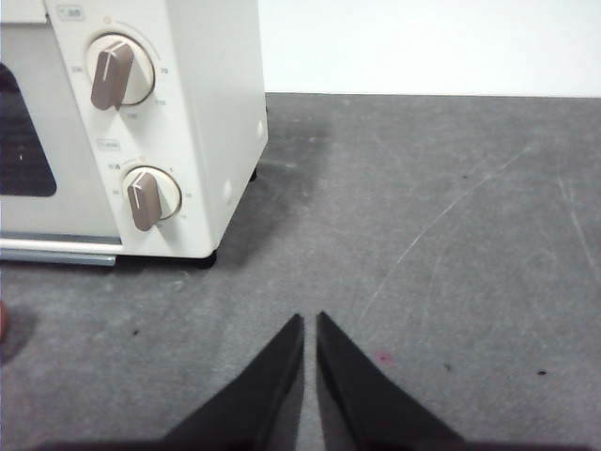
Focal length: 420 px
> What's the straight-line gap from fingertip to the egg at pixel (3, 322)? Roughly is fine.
24 centimetres
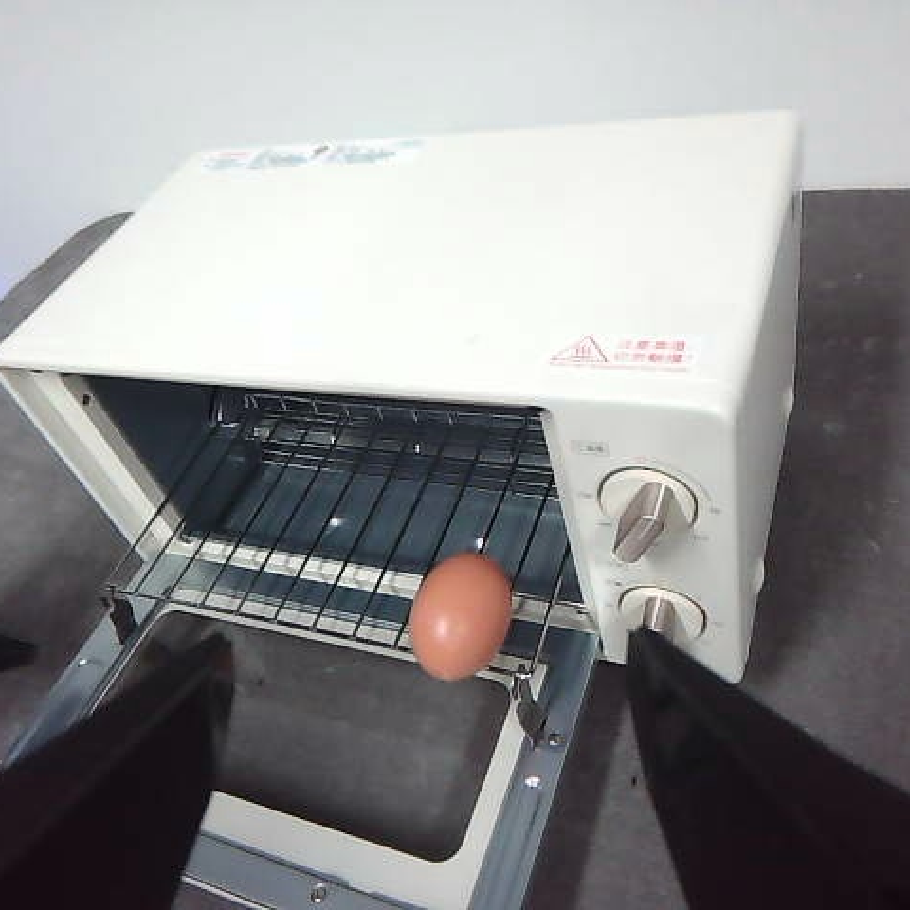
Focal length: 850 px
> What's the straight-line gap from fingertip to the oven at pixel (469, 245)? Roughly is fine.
29 centimetres
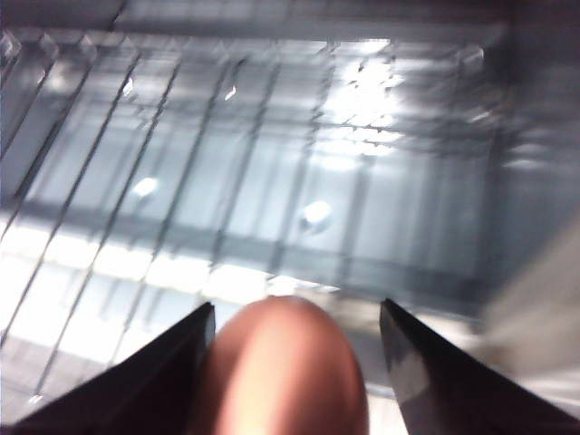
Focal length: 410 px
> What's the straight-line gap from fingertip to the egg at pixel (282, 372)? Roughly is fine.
3 centimetres
